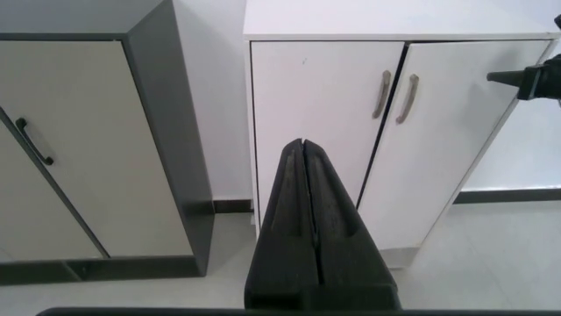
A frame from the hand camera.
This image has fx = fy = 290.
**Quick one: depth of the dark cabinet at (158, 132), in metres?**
About 0.603 metres from the camera.

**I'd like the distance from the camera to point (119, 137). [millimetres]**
It's roughly 596 millimetres from the lens.

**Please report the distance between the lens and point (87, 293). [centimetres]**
It's about 96.4 centimetres away.

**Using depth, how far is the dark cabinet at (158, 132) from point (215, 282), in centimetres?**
About 64.0 centimetres.

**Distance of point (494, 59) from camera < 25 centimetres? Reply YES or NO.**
NO

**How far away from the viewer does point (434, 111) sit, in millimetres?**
About 638 millimetres from the camera.

